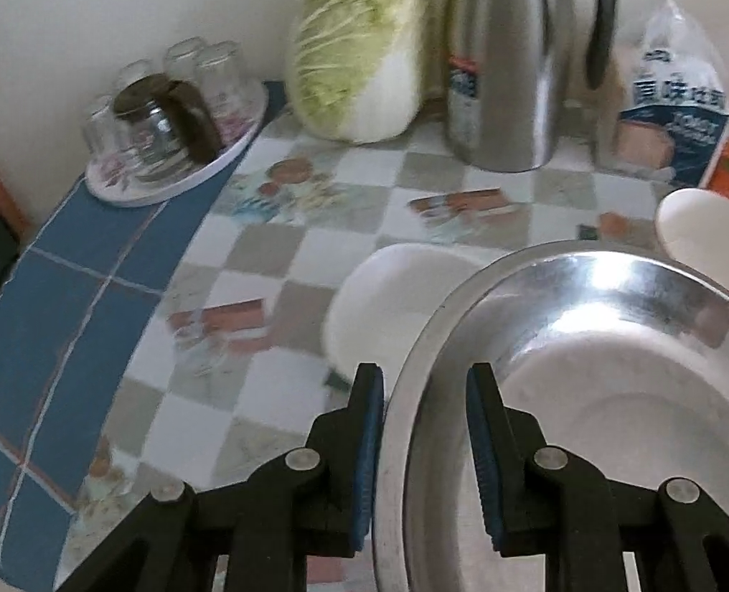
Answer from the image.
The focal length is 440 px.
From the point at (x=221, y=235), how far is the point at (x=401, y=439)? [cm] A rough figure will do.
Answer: roughly 35 cm
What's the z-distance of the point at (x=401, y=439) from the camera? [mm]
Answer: roughly 107 mm
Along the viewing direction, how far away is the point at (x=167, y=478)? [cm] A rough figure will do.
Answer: roughly 29 cm
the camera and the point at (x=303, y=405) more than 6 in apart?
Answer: yep
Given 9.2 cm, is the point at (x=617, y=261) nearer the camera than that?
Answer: nope
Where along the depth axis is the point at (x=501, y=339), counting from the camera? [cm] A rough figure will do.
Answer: roughly 15 cm
